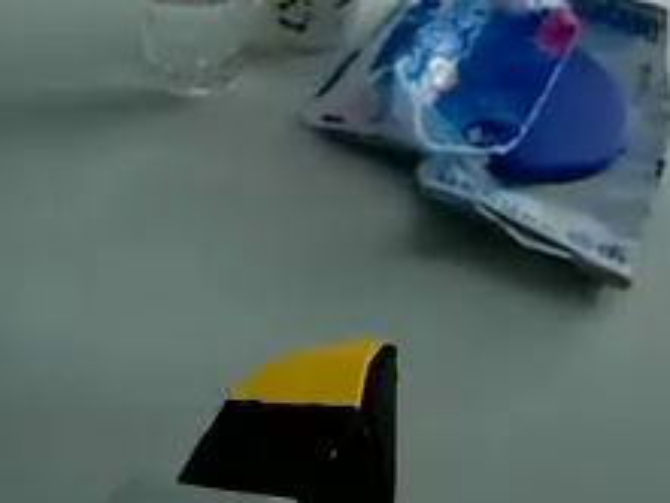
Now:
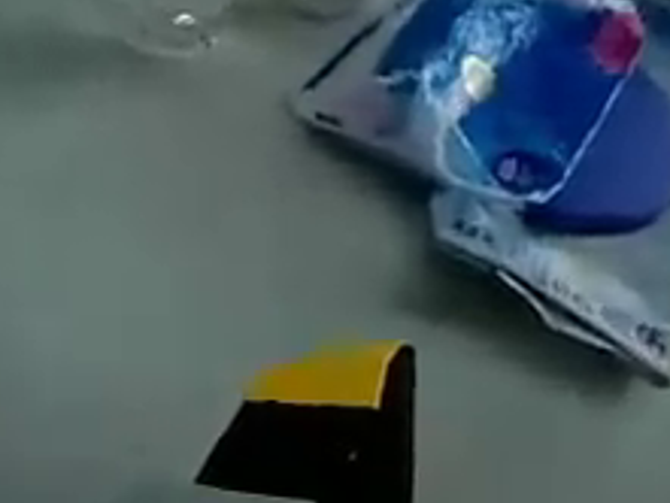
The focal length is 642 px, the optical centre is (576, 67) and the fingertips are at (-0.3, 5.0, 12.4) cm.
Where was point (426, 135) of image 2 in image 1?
[406, 114]
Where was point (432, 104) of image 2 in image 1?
[407, 89]
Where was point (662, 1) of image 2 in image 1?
out of view
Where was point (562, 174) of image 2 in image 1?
[519, 131]
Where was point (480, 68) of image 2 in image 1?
[444, 65]
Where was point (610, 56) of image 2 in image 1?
[550, 42]
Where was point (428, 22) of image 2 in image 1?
[398, 37]
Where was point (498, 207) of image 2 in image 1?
[471, 163]
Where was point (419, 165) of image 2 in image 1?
[404, 139]
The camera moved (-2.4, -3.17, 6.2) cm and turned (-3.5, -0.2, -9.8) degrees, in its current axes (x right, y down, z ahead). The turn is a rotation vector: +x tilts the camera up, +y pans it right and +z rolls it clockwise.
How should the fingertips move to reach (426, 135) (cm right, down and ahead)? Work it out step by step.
Same point in image 1: (406, 114)
Lens distortion: small
With the camera's turn undone = (406, 114) rotated by (3.5, 0.2, 9.8) degrees = (406, 46)
Shift in y = 46 - 135 = -89 px
Pixels from centre = 46 - 67 = -21 px
Depth = (focal length * move down - pixels from centre * move ahead) / shift = (642 * (-3.17) - (-21) * 6.2) / (-89) = (-2035.14 - (-130.2)) / (-89) = -1904.94 / (-89) = 21.4 cm
Right of the camera = (x - centre x) * depth / focal length = (426 - 576) * 21.4 / 642 = -5.0 cm
Down from the camera = (y - centre y) * depth / focal length = (135 - 67) * 21.4 / 642 = 2.3 cm
From the fingertips = (right, down, depth) - fingertips = (-5.0, 2.3, 21.4) - (-0.3, 5.0, 12.4) = (-4.7, -2.7, 9.0) cm
Would the fingertips close on that exact spot? no
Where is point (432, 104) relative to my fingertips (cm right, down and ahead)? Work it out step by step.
Same point in image 1: (407, 89)
Lens distortion: small
With the camera's turn undone = (407, 89) rotated by (3.5, 0.2, 9.8) degrees = (411, 21)
Shift in y = 21 - 104 = -83 px
Pixels from centre = 21 - 67 = -46 px
Depth = (focal length * move down - pixels from centre * move ahead) / shift = (642 * (-3.17) - (-46) * 6.2) / (-83) = (-2035.14 - (-285.2)) / (-83) = -1749.94 / (-83) = 21.1 cm
Right of the camera = (x - centre x) * depth / focal length = (432 - 576) * 21.1 / 642 = -4.7 cm
Down from the camera = (y - centre y) * depth / focal length = (104 - 67) * 21.1 / 642 = 1.2 cm
From the fingertips = (right, down, depth) - fingertips = (-4.7, 1.2, 21.1) - (-0.3, 5.0, 12.4) = (-4.4, -3.8, 8.7) cm
Would the fingertips close on that exact spot? no
